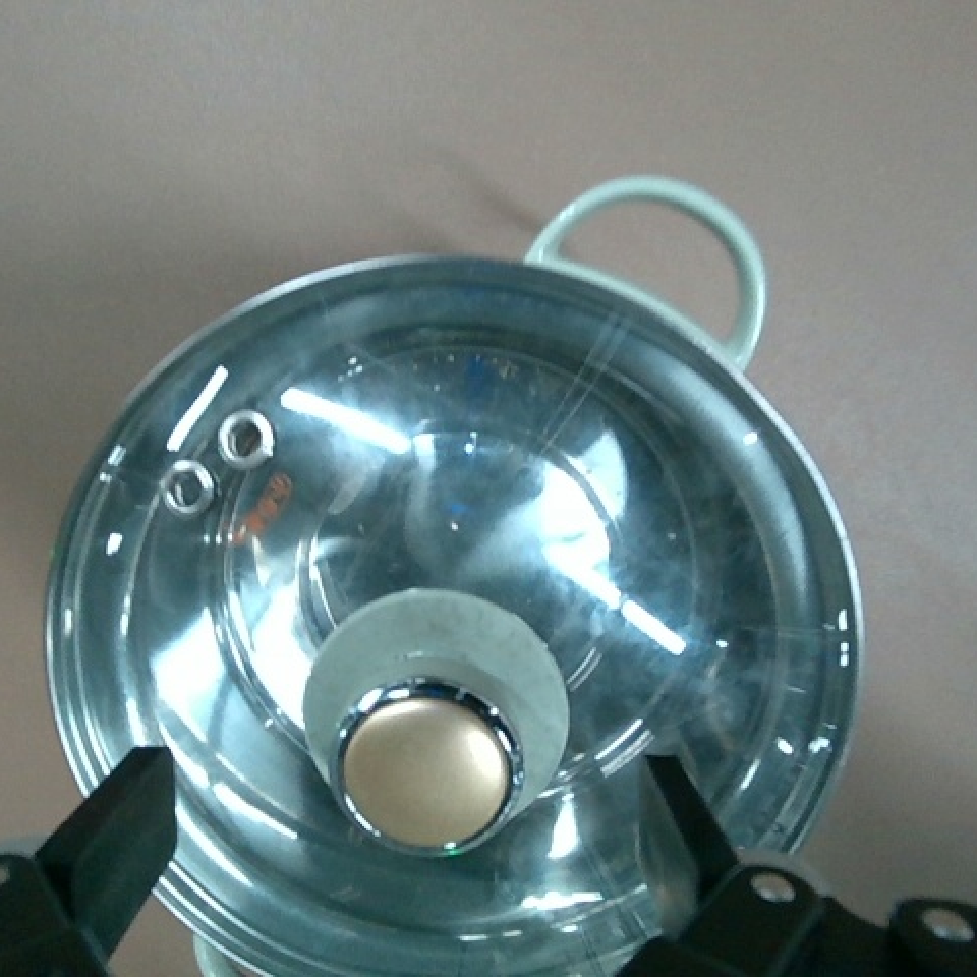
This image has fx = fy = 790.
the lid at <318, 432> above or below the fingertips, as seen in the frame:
Above.
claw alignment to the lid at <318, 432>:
Left: 1.2 inches; up: 3.0 inches.
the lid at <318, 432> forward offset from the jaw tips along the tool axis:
2.9 inches.
